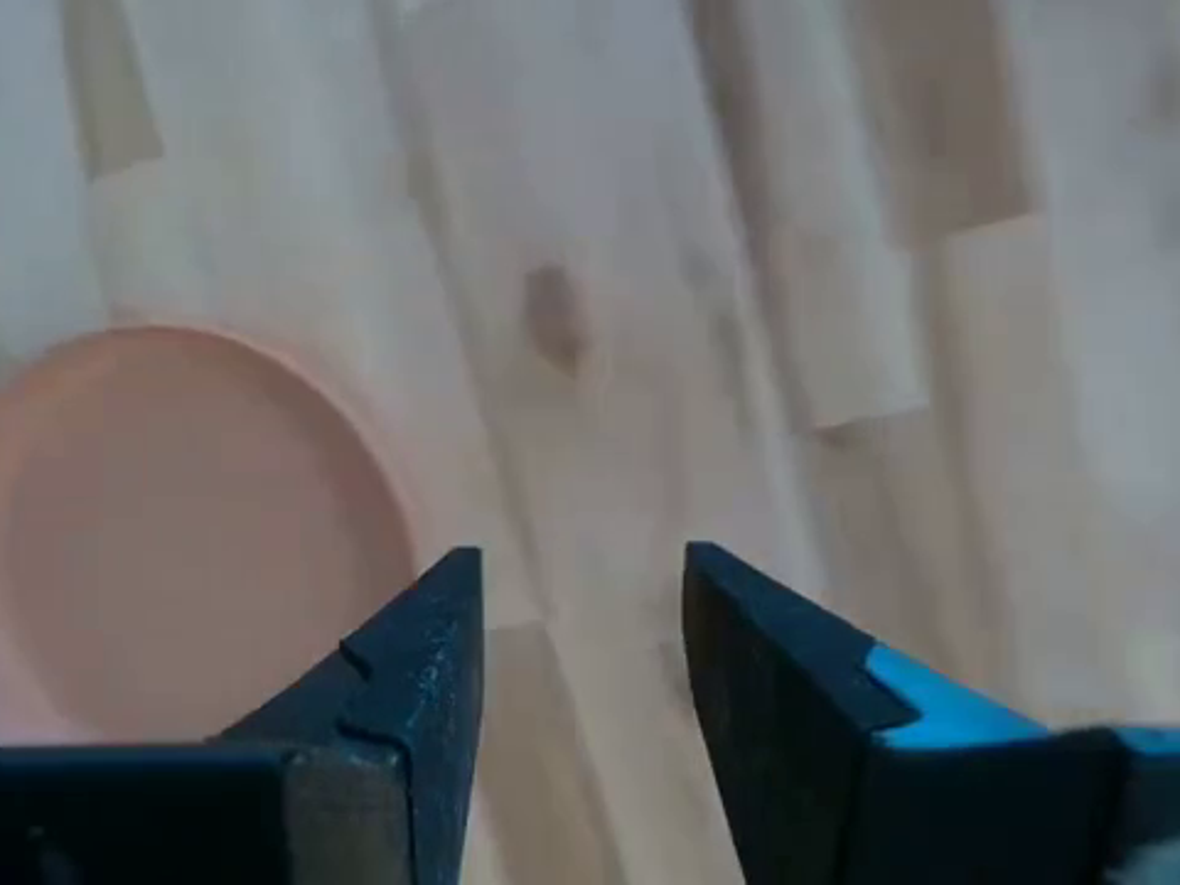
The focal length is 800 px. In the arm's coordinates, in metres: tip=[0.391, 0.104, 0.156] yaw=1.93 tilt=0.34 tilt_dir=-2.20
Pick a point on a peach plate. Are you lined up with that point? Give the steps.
Peach plate: pixel (165, 532)
Where the gripper would land: (637, 464)
Gap right in the image ≈ -0.172 m
Gap up in the image ≈ -0.027 m
Image right, in the arm's axes = (cos(yaw), sin(yaw)) = (cos(1.93), sin(1.93)) = (-0.352, 0.936)
Image up, in the arm's axes = (-sin(yaw), cos(yaw)) = (-0.936, -0.352)
Move = gap right × image right + gap up × image up = -0.172 × (-0.352, 0.936) + (-0.027) × (-0.936, -0.352) = (0.086, -0.151) m
Goal = tip + move = (0.391, 0.104) + (0.086, -0.151) = (0.477, -0.047) m
Distance to move = √(0.086² + (-0.151)²) = 0.174 m
Lined up (within 0.02 m)? 0.174 ≥ 0.02, so no
